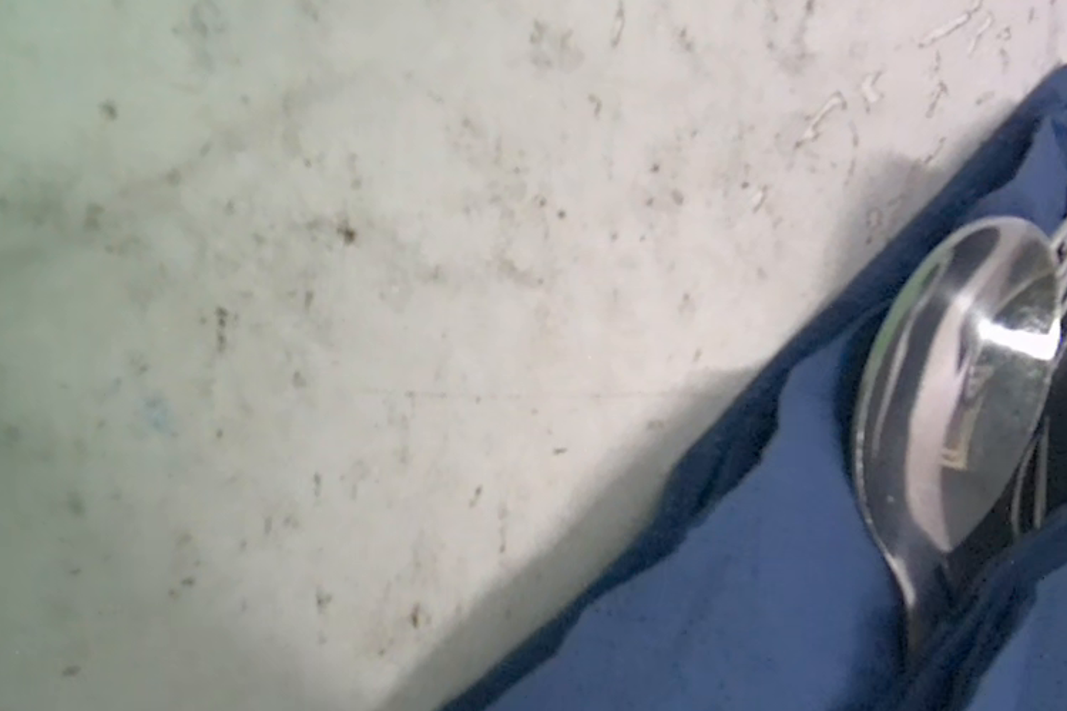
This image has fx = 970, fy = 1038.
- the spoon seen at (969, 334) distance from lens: 5.1 in
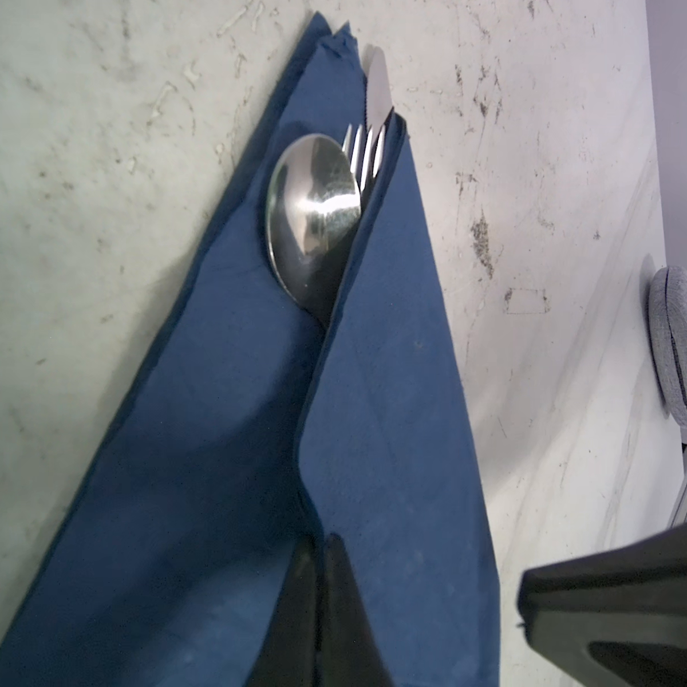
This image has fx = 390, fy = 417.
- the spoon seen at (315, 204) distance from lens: 4.4 in
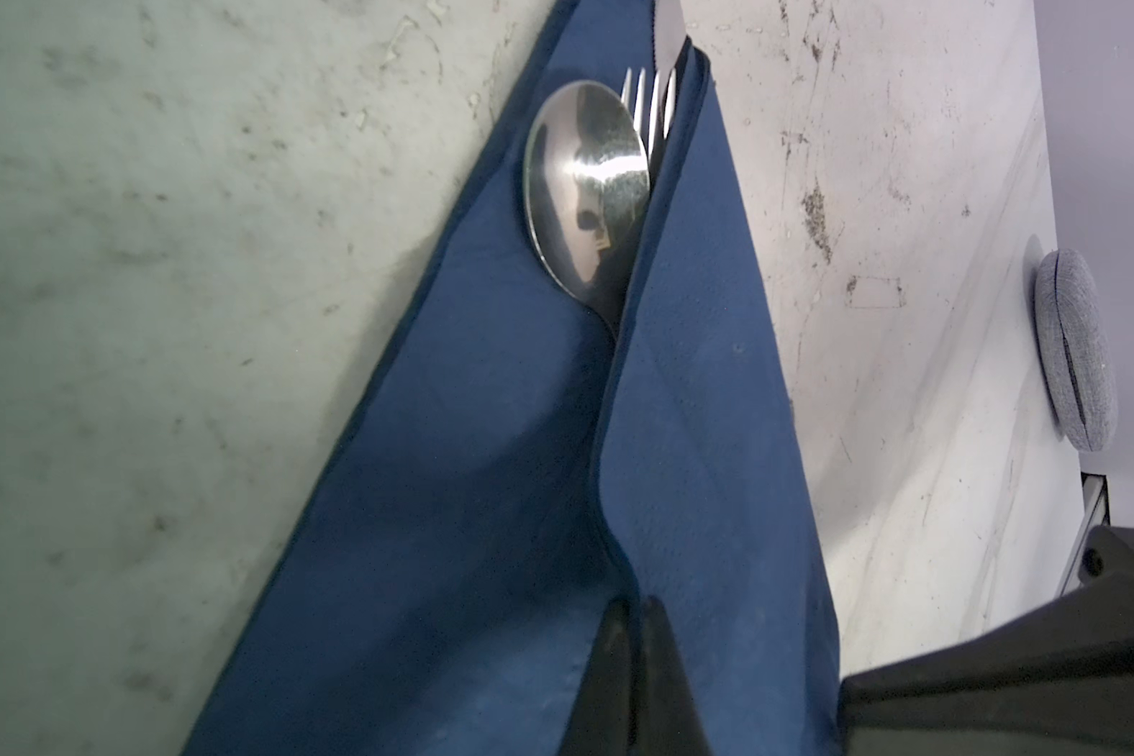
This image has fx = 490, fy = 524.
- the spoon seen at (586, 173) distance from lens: 4.5 in
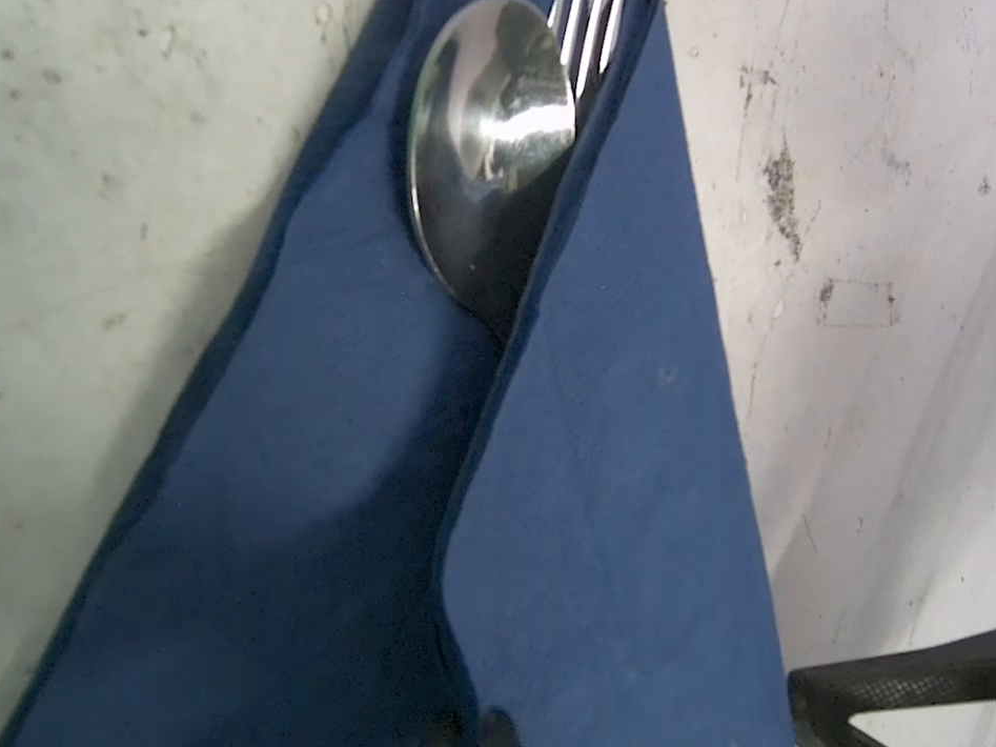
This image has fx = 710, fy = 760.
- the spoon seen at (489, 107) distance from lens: 4.4 in
